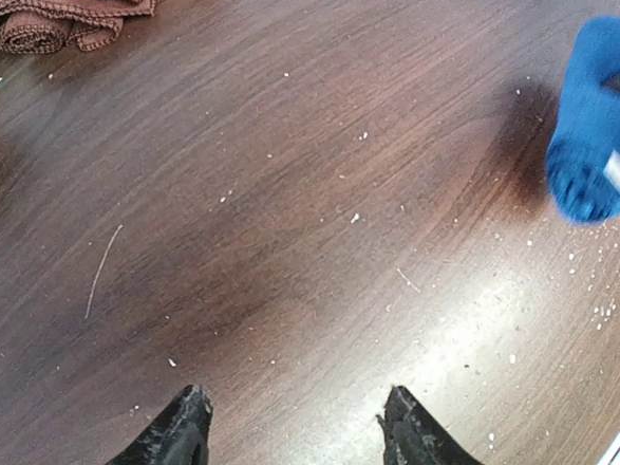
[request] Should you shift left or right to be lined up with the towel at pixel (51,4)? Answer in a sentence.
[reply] The answer is left.
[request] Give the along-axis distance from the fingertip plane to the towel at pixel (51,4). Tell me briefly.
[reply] 0.127m forward.
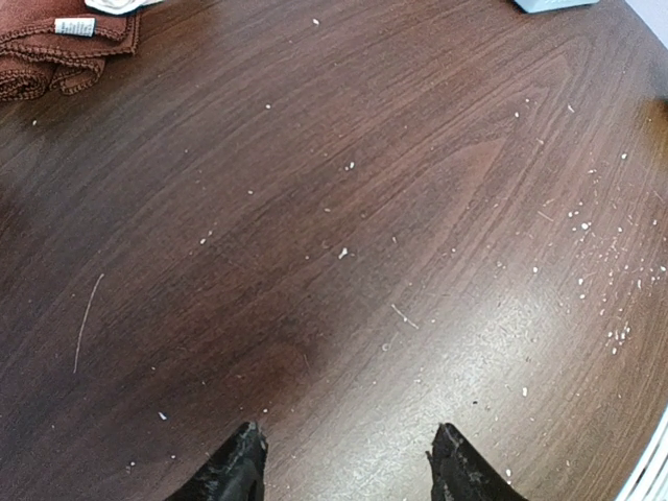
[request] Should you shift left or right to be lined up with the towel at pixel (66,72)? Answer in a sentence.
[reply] The answer is left.
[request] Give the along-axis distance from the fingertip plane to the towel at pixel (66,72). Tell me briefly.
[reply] 0.126m forward.
